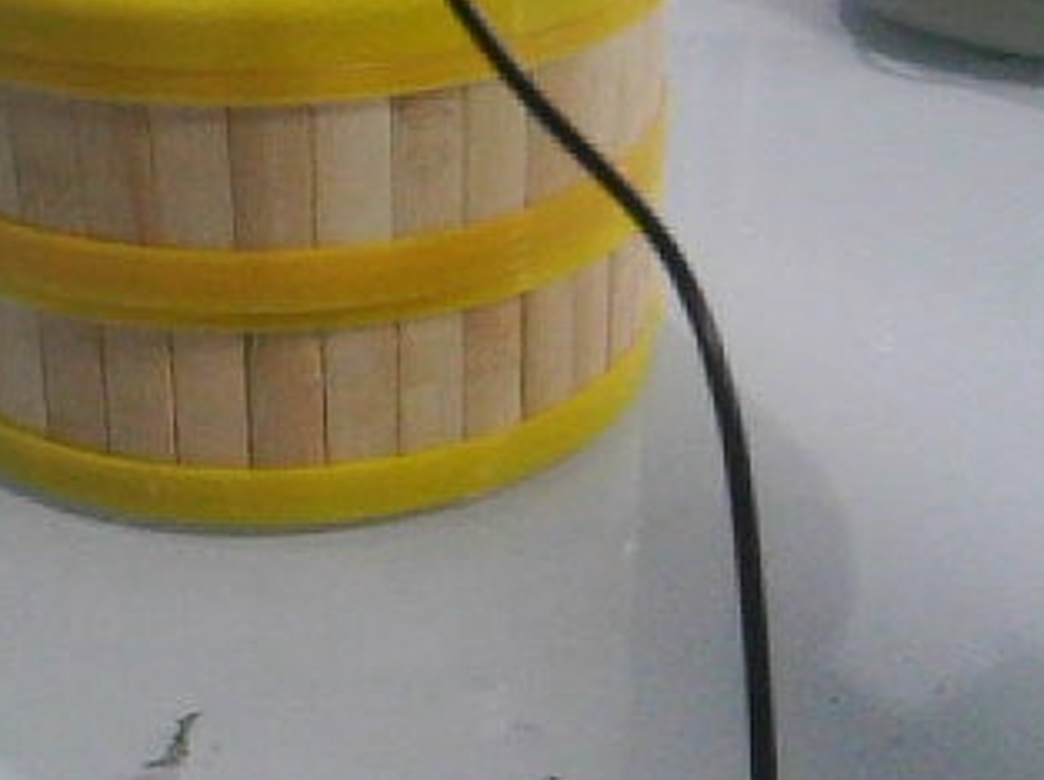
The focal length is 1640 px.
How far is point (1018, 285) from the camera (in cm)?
53.1
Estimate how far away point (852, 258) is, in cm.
54.6
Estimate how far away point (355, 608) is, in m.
0.378
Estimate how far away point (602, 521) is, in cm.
41.0
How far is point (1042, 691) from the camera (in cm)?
34.9
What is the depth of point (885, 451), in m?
0.440
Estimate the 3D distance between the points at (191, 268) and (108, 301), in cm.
2.4
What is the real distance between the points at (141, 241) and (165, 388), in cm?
3.9
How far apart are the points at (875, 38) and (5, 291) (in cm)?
48.6
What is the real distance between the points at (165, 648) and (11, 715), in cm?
3.7
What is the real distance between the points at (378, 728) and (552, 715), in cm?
3.7
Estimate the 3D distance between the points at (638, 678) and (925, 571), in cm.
8.3
